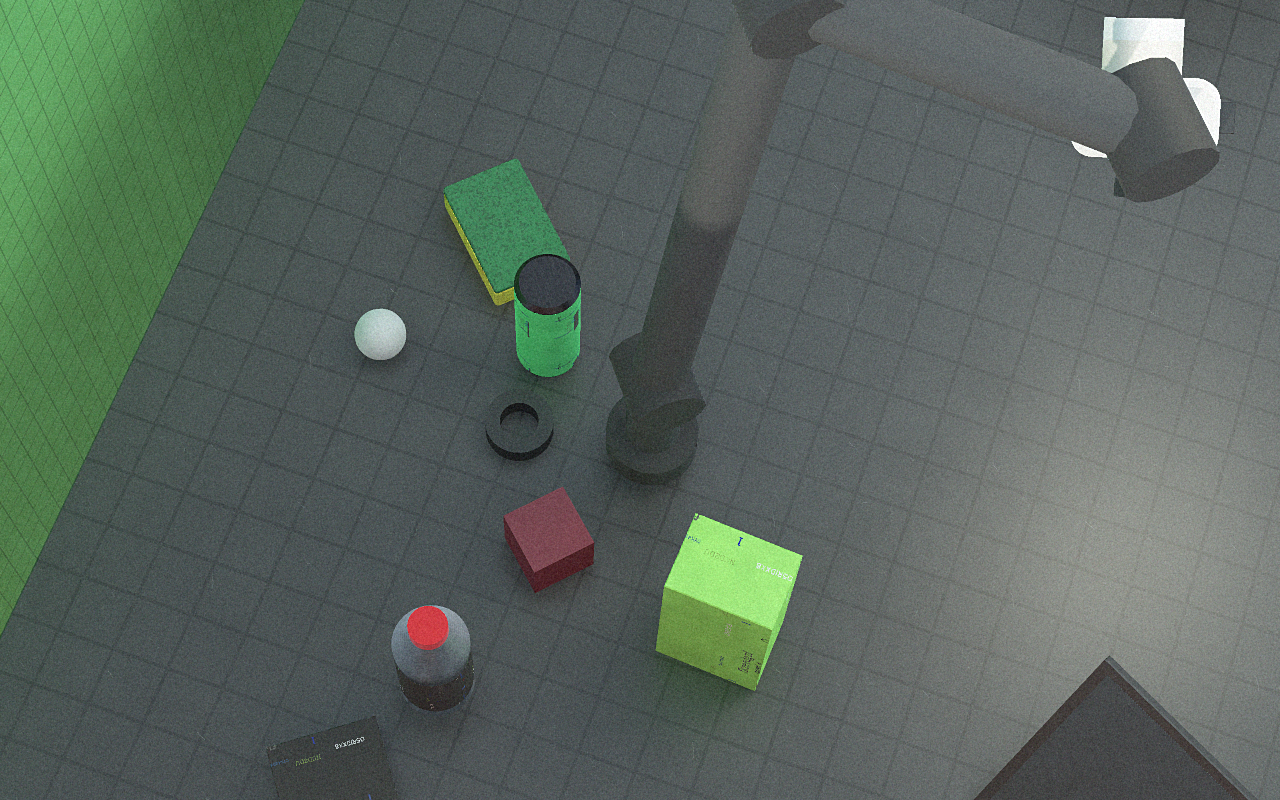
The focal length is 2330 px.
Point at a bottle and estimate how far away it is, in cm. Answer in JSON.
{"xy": [433, 660], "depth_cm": 172.8}
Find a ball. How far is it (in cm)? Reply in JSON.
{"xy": [380, 334], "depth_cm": 191.5}
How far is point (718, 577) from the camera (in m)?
1.710
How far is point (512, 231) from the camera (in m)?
1.966
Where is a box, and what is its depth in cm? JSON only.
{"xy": [725, 601], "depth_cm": 170.3}
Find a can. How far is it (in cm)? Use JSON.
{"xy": [547, 314], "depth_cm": 182.9}
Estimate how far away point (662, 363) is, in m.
1.726
